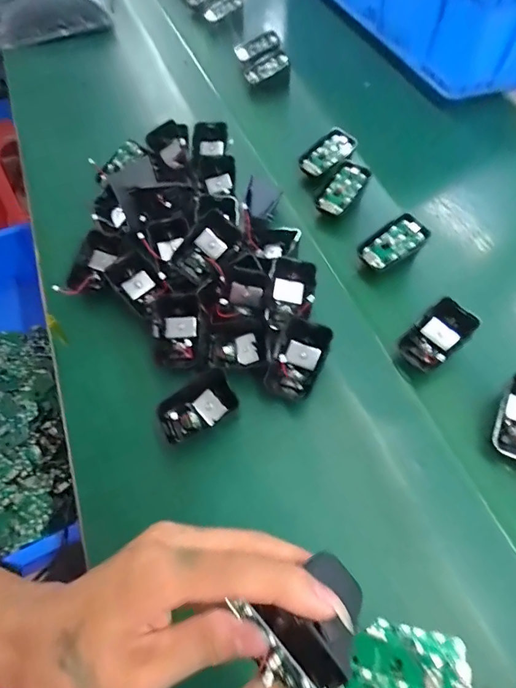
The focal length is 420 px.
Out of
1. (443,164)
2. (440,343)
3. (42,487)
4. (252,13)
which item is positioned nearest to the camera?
(440,343)

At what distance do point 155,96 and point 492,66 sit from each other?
600 mm

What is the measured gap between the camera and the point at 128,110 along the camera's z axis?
0.85 metres

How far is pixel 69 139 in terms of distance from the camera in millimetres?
860

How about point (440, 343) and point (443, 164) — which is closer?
point (440, 343)

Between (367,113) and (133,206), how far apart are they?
44.6 centimetres

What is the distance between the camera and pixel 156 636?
0.606 feet

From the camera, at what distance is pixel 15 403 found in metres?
0.76

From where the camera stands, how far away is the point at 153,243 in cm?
43.9

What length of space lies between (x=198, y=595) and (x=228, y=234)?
336 millimetres

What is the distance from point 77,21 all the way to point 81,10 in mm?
29

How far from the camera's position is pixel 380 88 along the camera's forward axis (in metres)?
0.68

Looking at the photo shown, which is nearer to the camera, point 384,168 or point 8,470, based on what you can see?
point 8,470

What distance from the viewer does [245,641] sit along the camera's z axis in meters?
0.19

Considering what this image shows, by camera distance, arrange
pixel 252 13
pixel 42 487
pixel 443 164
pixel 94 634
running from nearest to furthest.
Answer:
pixel 94 634 < pixel 42 487 < pixel 443 164 < pixel 252 13

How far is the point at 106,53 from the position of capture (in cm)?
75.8

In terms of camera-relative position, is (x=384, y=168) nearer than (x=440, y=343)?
No

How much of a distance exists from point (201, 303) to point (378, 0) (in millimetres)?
659

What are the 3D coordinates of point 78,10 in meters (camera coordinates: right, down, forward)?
(-0.313, -0.581, 0.726)

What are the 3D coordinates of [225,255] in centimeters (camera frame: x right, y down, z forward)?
(-3.3, -8.9, 42.1)

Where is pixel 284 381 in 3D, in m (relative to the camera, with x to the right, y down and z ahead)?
(0.024, 0.034, 0.372)

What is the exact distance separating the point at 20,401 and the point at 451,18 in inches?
35.77

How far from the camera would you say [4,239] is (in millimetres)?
842
